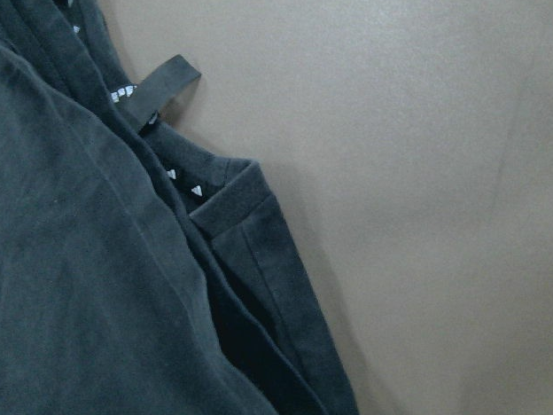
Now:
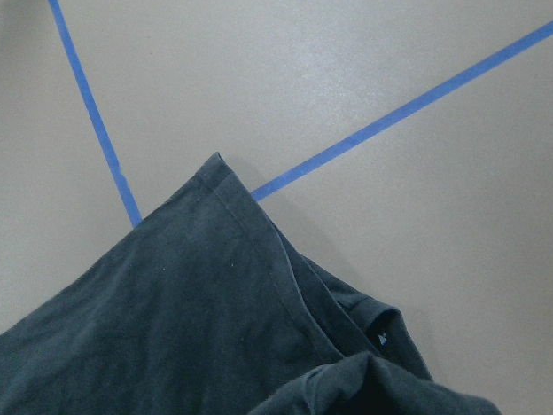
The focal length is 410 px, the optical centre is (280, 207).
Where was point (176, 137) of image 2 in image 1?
out of view
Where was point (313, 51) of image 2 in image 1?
out of view
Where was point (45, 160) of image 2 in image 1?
out of view
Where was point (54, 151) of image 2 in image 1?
out of view
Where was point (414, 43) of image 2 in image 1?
out of view
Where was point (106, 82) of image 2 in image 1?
out of view
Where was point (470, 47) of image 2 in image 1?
out of view
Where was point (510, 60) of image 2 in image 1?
out of view
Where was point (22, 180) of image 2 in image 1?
out of view
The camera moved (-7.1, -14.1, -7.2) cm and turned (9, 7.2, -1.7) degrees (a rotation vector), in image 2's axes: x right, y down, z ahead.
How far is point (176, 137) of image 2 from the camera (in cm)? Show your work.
In image 1: out of view, so can't triangulate
Depth: about 36.0 cm
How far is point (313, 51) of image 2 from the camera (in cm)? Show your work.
In image 1: out of view, so can't triangulate
Depth: about 35.8 cm
